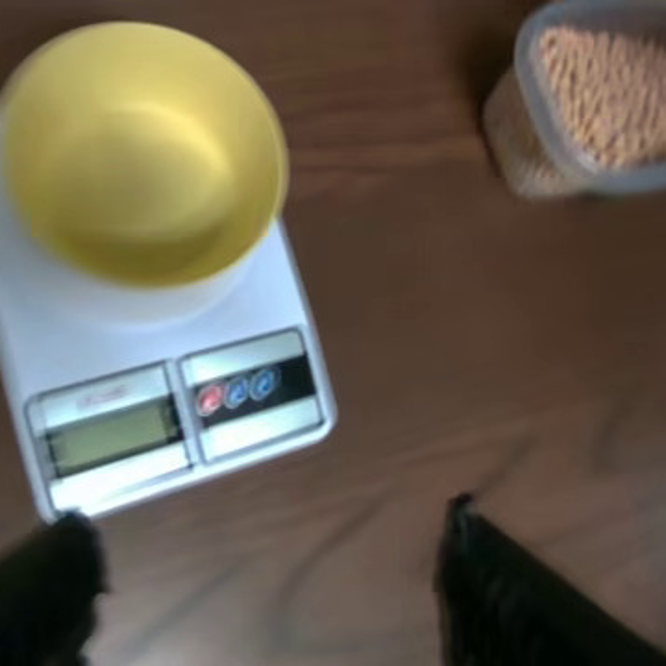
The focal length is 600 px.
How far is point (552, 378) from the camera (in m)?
0.39
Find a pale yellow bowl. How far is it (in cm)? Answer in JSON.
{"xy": [143, 139], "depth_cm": 28.9}
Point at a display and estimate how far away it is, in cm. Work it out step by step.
Position in the image: (102, 441)
Edge pixels: (53, 454), (177, 417)
Span in the image = sqrt((177 - 53)^2 + (454 - 417)^2) = 129 px
True span ≈ 6.0 cm
Depth = focal length * true span / span in the image = 600 * 6.0 / 129 = 27.9 cm
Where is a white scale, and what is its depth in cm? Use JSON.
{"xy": [167, 380], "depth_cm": 29.7}
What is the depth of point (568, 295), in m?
0.40
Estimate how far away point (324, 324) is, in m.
0.35
